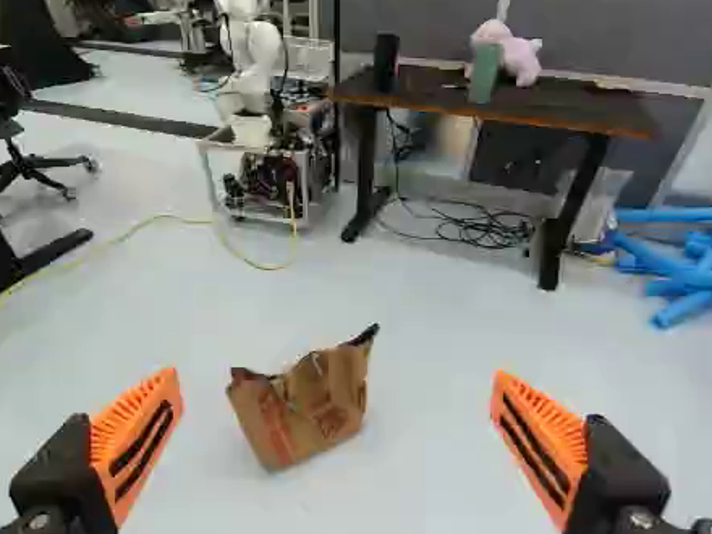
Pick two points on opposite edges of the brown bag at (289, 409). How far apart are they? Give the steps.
True size ≈ 32.2 cm
Opposite edges: (239, 425), (366, 385)
Apparent size = sqrt((366 - 239)^2 + (425 - 385)^2) = 133 px
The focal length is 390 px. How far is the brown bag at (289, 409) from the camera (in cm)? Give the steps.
Distance from the camera = focal length * true size / apparent size = 390 * 32.2 / 133 = 94.4 cm
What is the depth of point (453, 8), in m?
1.640
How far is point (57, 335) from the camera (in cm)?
132.1
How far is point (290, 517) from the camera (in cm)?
89.7
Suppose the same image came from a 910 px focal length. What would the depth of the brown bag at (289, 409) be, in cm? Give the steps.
Distance from the camera = focal length * true size / apparent size = 910 * 32.2 / 133 = 220.3 cm
